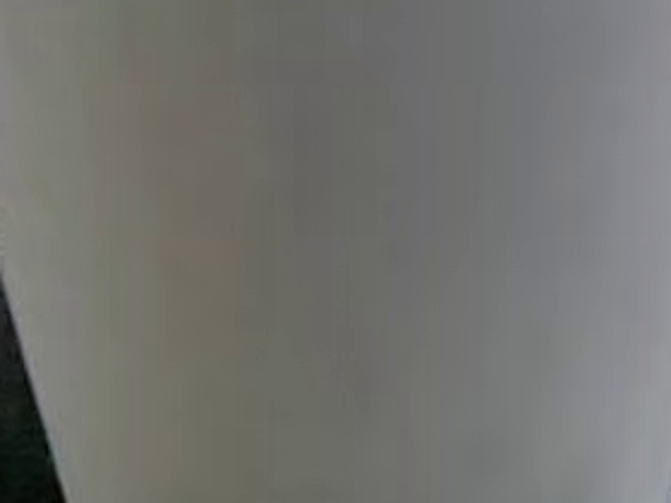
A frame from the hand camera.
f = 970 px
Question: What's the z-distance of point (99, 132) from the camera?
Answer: Roughly 5.1 cm.

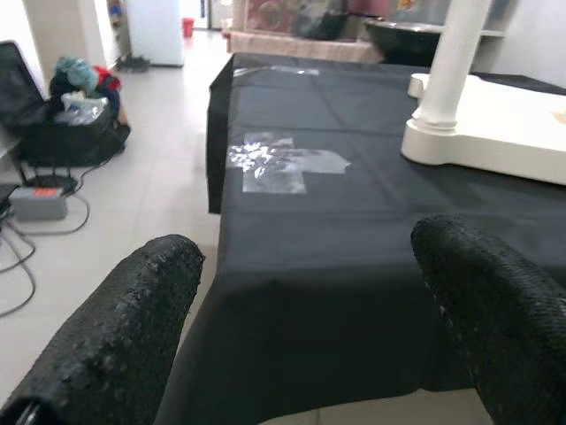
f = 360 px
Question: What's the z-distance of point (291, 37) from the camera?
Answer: Roughly 120.0 cm.

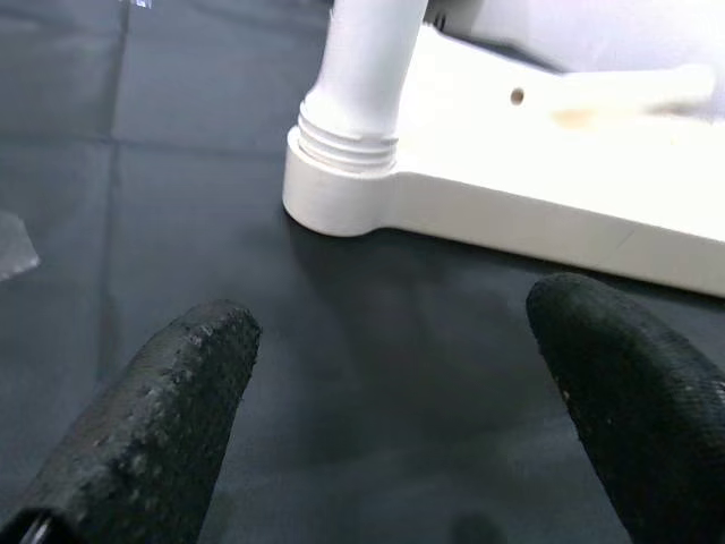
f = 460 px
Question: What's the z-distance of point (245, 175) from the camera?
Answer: Roughly 19.4 cm.

